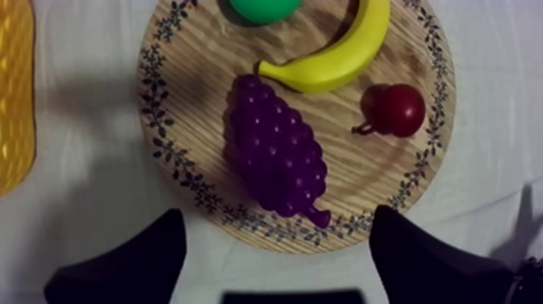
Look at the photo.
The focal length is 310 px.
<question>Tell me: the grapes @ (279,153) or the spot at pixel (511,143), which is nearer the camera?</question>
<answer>grapes @ (279,153)</answer>
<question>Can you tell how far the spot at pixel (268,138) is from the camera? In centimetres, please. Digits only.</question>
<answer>23.7</answer>
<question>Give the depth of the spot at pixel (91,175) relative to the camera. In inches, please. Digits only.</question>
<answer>10.1</answer>
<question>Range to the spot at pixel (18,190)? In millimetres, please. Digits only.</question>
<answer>239</answer>
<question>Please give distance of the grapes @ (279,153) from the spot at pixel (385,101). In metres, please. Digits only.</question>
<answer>0.113</answer>
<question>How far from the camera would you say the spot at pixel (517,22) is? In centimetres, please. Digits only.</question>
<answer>34.3</answer>
